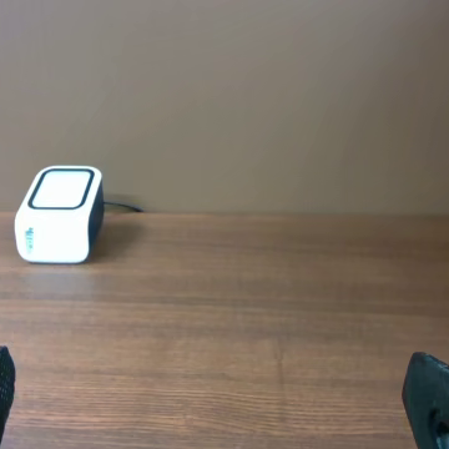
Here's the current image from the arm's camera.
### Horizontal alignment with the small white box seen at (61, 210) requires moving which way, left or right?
left

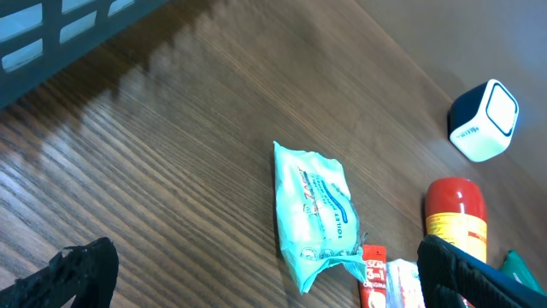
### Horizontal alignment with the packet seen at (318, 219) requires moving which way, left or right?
right

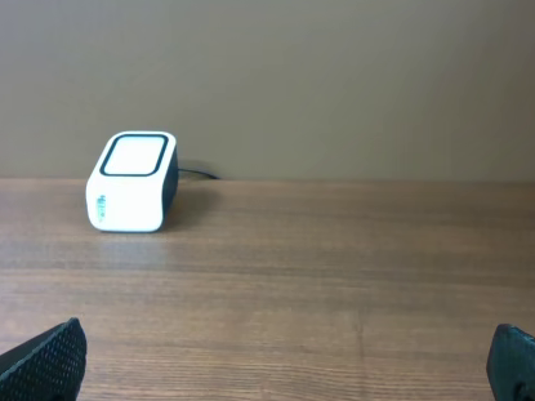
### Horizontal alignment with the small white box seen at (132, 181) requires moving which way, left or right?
left

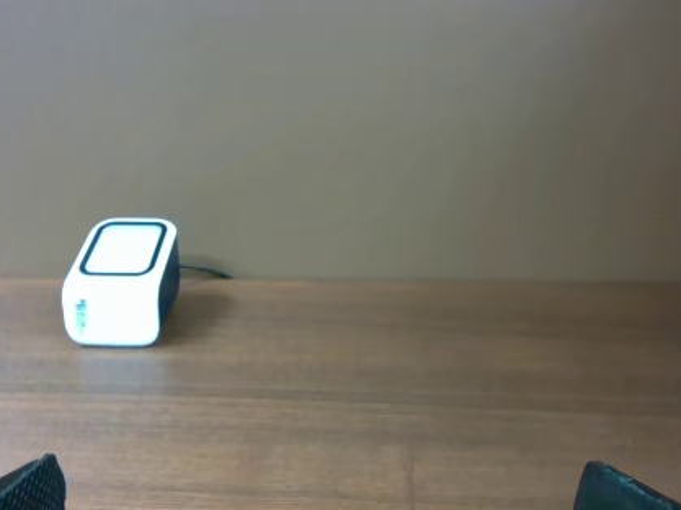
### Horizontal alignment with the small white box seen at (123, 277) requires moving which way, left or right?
left

